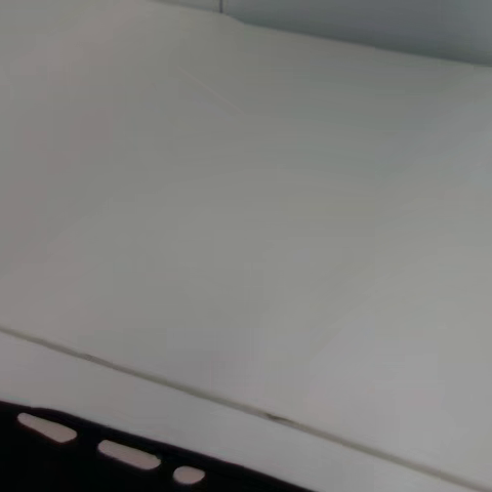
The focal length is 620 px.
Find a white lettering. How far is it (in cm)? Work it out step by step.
Pixel: (124, 454)
Edges: (99, 444), (157, 466)
Span in pixels = sqrt((157 - 99)^2 + (466 - 444)^2) = 62 px
Physical span: about 3.2 cm
Depth = focal length * physical span / span in pixels = 620 * 3.2 / 62 = 32.0 cm
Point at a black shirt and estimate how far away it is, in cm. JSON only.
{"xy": [12, 467], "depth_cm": 29.2}
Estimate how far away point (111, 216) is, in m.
0.461
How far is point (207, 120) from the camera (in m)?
0.600
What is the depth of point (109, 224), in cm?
45.3
